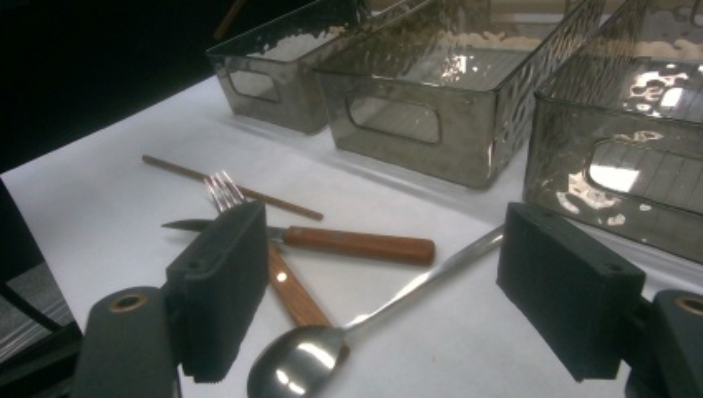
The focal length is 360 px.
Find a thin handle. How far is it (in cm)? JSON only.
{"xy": [305, 314], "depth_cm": 19.7}
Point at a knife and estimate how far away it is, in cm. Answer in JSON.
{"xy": [398, 249], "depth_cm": 21.7}
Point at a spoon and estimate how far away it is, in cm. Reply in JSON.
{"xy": [294, 367], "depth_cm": 17.5}
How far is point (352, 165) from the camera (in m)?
0.313
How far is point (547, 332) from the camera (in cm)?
8.1
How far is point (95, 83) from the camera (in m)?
0.782
